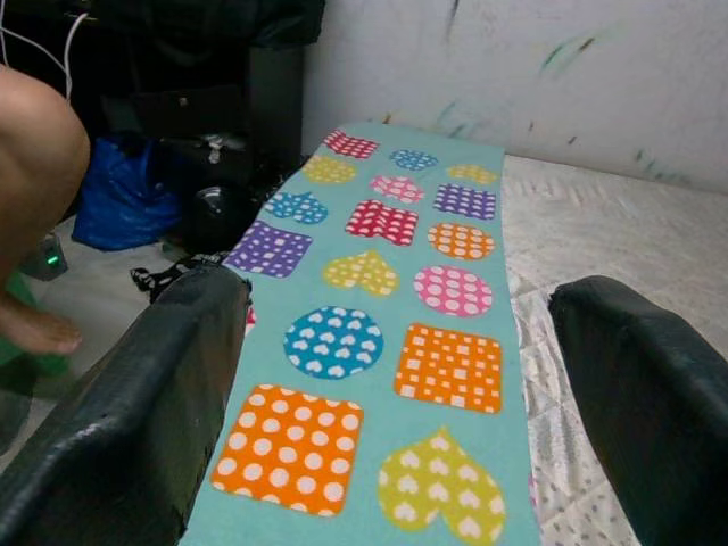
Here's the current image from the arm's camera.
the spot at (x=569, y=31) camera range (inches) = 47.9
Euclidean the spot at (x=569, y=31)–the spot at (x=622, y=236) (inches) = 23.2
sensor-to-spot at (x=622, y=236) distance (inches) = 40.1
